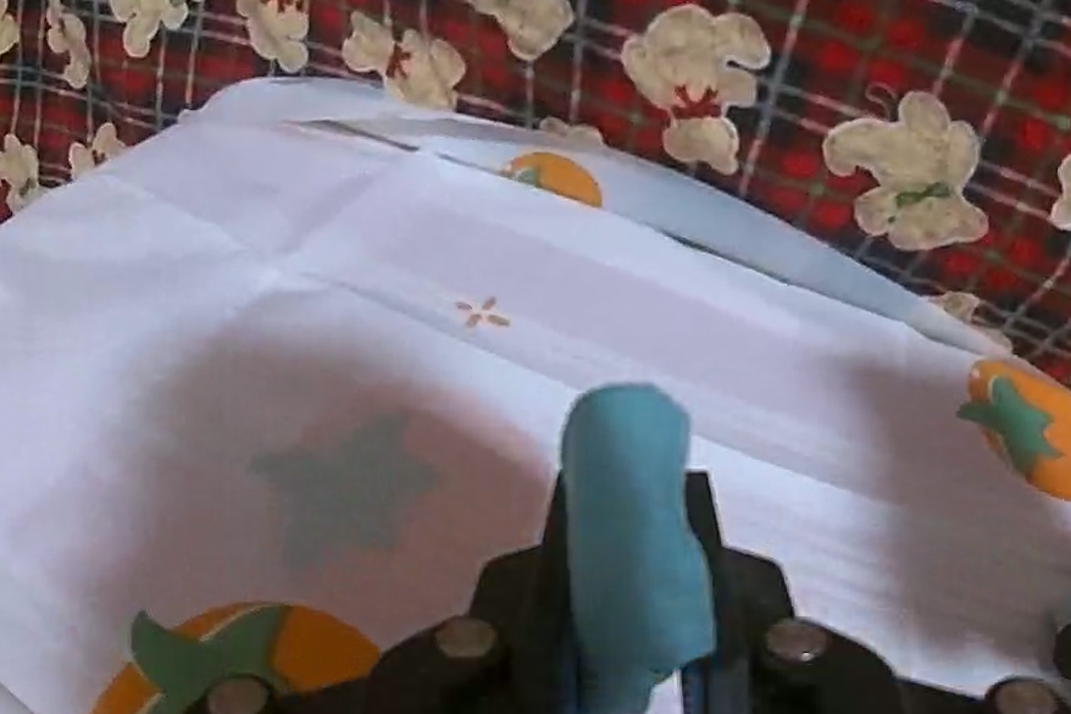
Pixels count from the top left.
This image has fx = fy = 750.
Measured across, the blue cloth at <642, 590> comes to 0.015m.
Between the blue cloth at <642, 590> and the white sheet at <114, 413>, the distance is 0.189m.
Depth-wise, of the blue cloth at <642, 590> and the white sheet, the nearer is the blue cloth.
